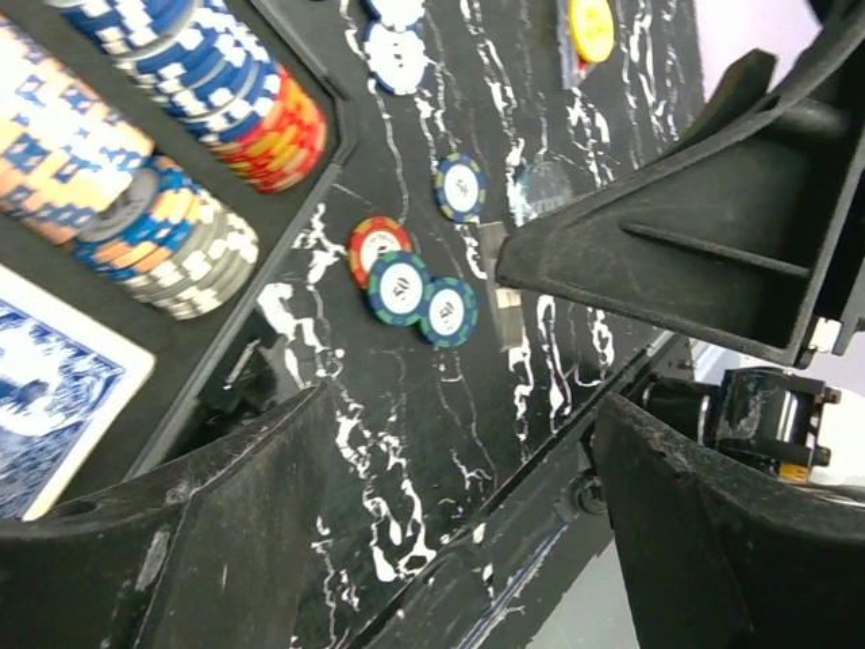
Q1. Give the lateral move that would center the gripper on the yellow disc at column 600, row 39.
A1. Right by 97 millimeters.

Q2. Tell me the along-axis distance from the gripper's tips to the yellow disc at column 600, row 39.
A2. 346 millimeters.

